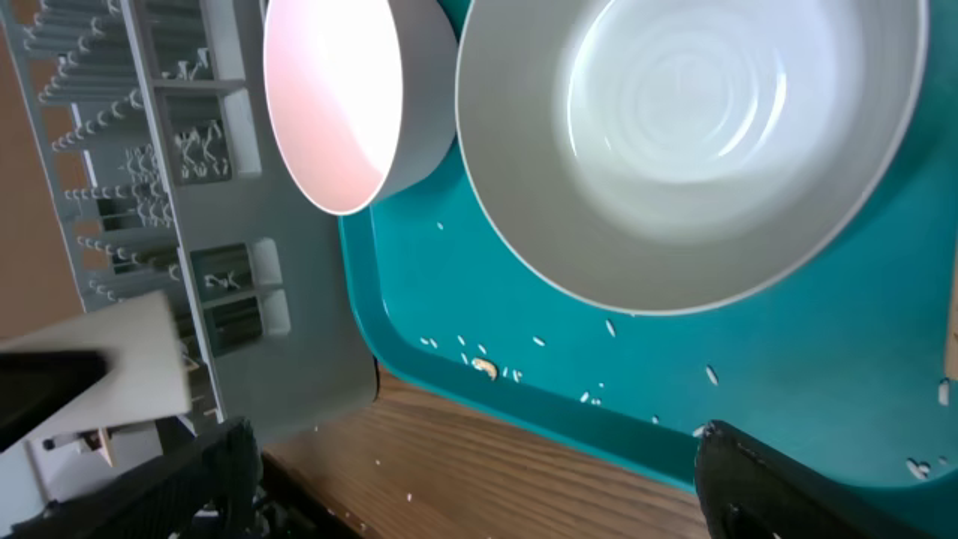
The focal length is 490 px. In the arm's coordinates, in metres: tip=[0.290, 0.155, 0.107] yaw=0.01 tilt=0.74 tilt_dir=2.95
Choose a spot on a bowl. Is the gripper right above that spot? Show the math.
Bowl: pixel (683, 126)
Spot straight below the gripper: (685, 296)
Offset right in the picture: about -0.006 m
Offset up in the picture: about 0.060 m
Picture right, in the arm's axes = (cos(yaw), sin(yaw)) = (cos(0.01), sin(0.01)) = (1.000, 0.010)
Picture up, in the arm's axes = (-sin(yaw), cos(yaw)) = (-0.010, 1.000)
Move = offset right * picture right + offset up * picture up = -0.006 * (1.000, 0.010) + 0.060 * (-0.010, 1.000) = (-0.007, 0.060) m
New position = tip + move = (0.290, 0.155) + (-0.007, 0.060) = (0.283, 0.215) m
Distance to move = sqrt((-0.007)^2 + 0.060^2) = 0.060 m
Lined up (within 0.02 m)? 0.060 >= 0.02, so no
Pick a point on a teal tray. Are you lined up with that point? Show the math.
Teal tray: pixel (824, 351)
Spot straight below the gripper: (685, 296)
Offset right in the picture: about 0.044 m
Offset up in the picture: about -0.007 m
Picture right, in the arm's axes = (cos(yaw), sin(yaw)) = (cos(0.01), sin(0.01)) = (1.000, 0.010)
Picture up, in the arm's axes = (-sin(yaw), cos(yaw)) = (-0.010, 1.000)
Move = offset right * picture right + offset up * picture up = 0.044 * (1.000, 0.010) + (-0.007) * (-0.010, 1.000) = (0.044, -0.007) m
New position = tip + move = (0.290, 0.155) + (0.044, -0.007) = (0.334, 0.148) m
Distance to move = sqrt(0.044^2 + (-0.007)^2) = 0.045 m
Lined up (within 0.02 m)? 0.045 >= 0.02, so no
